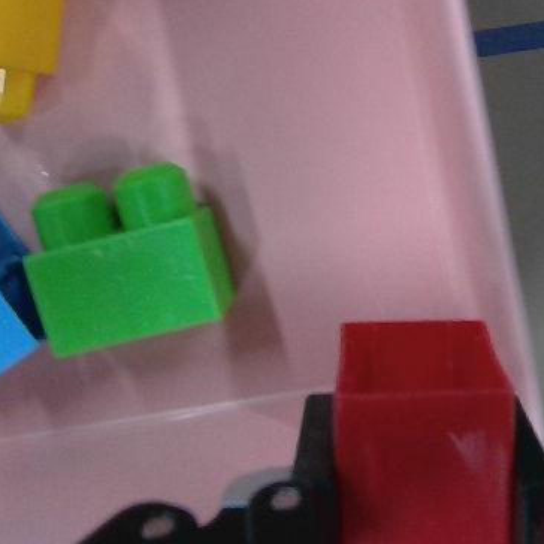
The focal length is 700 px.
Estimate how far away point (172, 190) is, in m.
0.255
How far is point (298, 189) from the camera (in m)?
0.276
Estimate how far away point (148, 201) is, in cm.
25.2
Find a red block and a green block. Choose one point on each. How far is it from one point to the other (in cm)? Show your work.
Red block: pixel (425, 416), depth ~ 12.2 cm
Green block: pixel (133, 271), depth ~ 25.0 cm
Gap in the image plane ~ 9.3 cm
Depth gap = 25.0 - 12.2 = 12.8 cm
Distance = sqrt(gap in the image plane**2 + depth gap**2) = sqrt(9.3**2 + 12.8**2) = 15.8 cm
